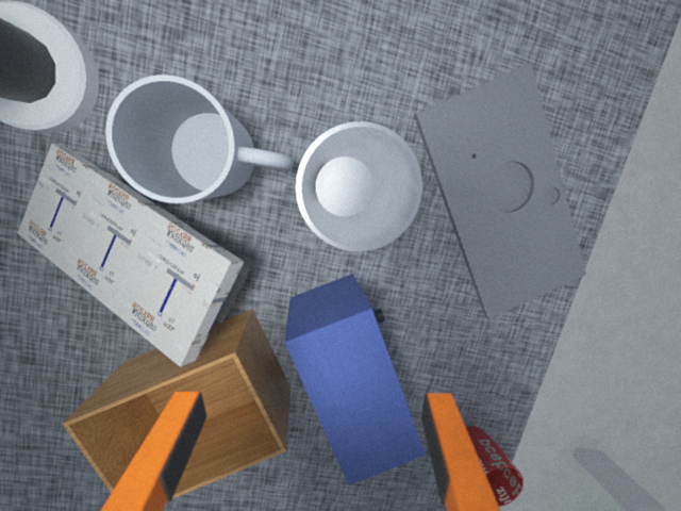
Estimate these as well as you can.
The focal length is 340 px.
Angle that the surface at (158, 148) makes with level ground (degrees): 90°
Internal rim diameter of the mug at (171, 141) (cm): 6.8 cm
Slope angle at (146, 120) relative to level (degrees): 90°
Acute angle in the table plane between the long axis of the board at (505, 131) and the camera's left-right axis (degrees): 66°
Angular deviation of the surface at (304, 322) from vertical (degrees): 0°
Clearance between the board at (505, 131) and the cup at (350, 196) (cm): 5.3 cm
